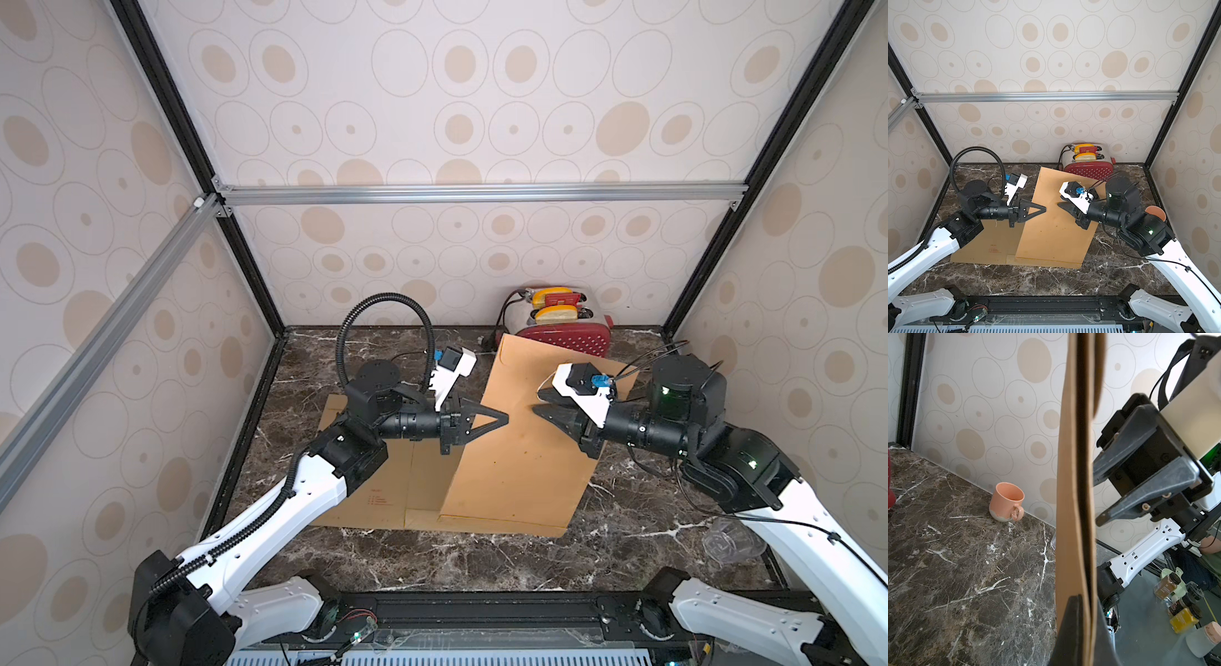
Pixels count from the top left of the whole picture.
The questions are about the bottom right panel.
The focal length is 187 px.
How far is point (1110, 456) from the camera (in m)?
0.125
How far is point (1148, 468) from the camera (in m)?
0.167
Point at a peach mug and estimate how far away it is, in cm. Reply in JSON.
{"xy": [1008, 502], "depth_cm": 56.0}
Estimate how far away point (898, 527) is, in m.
0.427
